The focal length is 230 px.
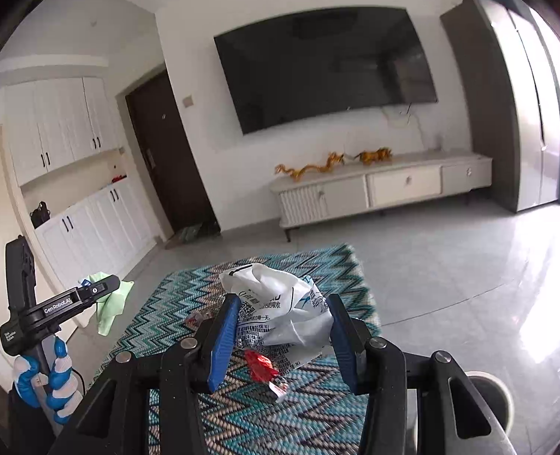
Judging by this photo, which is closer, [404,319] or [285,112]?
[404,319]

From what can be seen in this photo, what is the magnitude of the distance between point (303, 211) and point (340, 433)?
1.417m

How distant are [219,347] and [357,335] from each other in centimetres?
5.4

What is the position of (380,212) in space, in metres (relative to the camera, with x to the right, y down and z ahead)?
(0.787, -0.127, 1.668)

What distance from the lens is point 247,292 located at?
4.93 inches

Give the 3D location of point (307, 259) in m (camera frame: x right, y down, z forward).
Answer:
(0.065, 0.074, 0.533)

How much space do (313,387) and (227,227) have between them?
184.8 centimetres

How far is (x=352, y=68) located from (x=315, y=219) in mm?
1166

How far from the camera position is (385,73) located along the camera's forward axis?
1278mm

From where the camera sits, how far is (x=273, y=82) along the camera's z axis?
1397 mm

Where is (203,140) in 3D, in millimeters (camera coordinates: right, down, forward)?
(-623, -715, 1691)

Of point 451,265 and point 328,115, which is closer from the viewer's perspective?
point 451,265

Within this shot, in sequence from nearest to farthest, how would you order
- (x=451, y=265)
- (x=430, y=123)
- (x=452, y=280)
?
(x=452, y=280)
(x=451, y=265)
(x=430, y=123)

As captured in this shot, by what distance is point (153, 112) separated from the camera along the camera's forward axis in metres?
2.158

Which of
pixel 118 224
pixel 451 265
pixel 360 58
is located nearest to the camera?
pixel 451 265

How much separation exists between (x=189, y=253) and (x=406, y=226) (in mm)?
1827

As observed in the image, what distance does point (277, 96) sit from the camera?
144.5 cm

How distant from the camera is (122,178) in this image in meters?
2.199

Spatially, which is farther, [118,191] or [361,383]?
[118,191]

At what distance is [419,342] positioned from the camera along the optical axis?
661 mm

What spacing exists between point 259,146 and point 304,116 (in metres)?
0.405

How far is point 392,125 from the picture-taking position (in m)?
1.493

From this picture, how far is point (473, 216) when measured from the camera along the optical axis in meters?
1.229
